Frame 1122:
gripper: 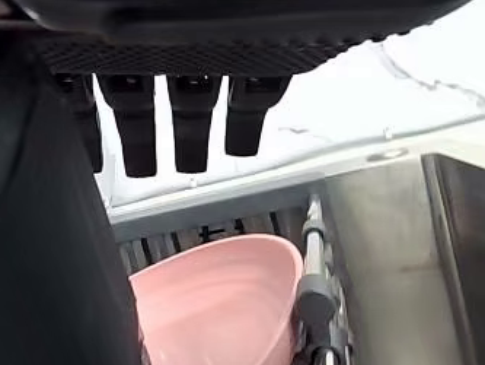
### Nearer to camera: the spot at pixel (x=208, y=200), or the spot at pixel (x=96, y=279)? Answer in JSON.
{"answer": "spot at pixel (x=96, y=279)"}

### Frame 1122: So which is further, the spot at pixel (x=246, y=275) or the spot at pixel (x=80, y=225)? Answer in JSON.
{"answer": "spot at pixel (x=246, y=275)"}

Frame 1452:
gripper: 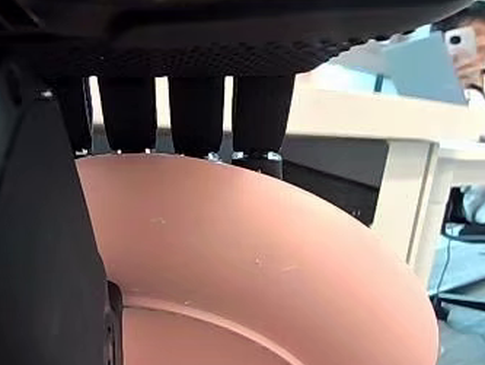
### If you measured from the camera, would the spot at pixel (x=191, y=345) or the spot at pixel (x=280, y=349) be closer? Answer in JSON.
{"answer": "spot at pixel (x=280, y=349)"}

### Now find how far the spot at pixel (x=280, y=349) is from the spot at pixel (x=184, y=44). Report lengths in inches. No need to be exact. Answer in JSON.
{"answer_in": 3}

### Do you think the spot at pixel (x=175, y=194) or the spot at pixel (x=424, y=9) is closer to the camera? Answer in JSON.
{"answer": "spot at pixel (x=424, y=9)"}

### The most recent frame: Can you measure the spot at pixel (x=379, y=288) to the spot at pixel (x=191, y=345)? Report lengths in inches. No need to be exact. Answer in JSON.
{"answer_in": 2}

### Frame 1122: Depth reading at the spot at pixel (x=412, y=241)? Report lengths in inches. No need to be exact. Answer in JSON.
{"answer_in": 13}

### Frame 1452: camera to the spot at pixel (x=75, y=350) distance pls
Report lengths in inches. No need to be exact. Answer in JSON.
{"answer_in": 3}

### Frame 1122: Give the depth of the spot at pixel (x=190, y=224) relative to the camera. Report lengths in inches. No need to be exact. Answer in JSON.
{"answer_in": 16}

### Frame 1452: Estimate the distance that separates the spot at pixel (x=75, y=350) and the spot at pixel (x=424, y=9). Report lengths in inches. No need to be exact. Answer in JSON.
{"answer_in": 3}

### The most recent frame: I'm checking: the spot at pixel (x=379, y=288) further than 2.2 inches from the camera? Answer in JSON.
{"answer": true}

